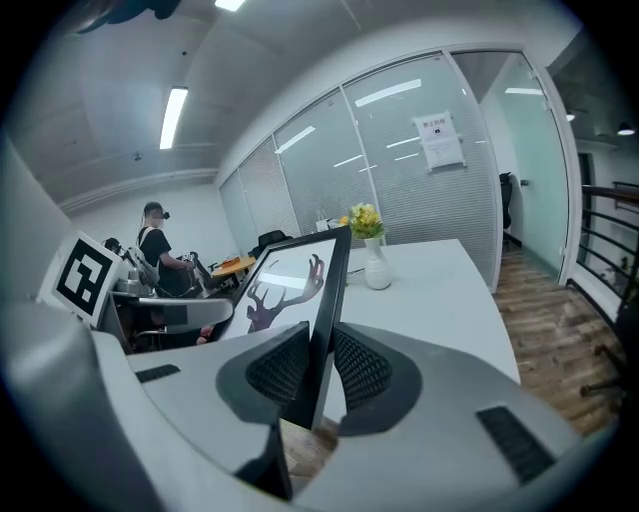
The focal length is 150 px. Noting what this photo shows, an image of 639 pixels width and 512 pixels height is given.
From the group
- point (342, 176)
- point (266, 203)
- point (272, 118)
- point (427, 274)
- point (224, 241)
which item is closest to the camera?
point (427, 274)

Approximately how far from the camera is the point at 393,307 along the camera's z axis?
424mm

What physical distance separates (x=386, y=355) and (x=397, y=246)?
96.7 centimetres

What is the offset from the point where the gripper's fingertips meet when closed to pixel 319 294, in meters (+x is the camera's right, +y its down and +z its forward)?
(0.004, -0.015, 0.024)

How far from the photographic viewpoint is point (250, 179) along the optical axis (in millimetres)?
2256

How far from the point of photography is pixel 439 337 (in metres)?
0.27

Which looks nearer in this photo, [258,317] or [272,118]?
[258,317]

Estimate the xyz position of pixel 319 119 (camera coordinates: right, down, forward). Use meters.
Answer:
(-0.037, -1.403, 1.297)

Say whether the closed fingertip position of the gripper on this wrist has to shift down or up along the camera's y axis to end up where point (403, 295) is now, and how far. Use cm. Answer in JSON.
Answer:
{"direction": "down", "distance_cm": 9.4}

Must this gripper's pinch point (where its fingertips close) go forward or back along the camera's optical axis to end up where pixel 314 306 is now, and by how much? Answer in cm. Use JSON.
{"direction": "forward", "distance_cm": 1.9}

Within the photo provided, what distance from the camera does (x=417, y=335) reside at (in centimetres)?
30.0

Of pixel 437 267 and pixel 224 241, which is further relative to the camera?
pixel 224 241

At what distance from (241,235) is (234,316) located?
11.174 feet

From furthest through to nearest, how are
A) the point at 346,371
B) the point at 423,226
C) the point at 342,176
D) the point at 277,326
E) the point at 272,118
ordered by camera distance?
the point at 272,118, the point at 342,176, the point at 423,226, the point at 277,326, the point at 346,371

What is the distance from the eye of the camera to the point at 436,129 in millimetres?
808

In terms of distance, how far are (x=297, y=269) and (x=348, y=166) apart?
148.3 centimetres

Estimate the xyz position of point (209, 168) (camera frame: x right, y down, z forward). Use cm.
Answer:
(-247.0, -181.5, 258.1)

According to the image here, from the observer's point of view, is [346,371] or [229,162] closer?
[346,371]

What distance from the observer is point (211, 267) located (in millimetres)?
2914

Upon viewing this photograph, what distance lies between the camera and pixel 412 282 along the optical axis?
508 mm

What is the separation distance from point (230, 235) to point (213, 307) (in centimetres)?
388.9

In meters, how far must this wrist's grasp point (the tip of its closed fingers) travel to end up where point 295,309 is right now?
0.03

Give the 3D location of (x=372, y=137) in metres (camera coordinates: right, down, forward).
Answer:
(0.448, -1.016, 1.116)

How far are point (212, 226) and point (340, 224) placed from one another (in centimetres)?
368.3

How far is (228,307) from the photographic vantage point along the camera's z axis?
0.480 ft

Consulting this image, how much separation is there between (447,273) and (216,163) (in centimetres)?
413.8

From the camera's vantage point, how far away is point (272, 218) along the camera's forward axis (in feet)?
7.40
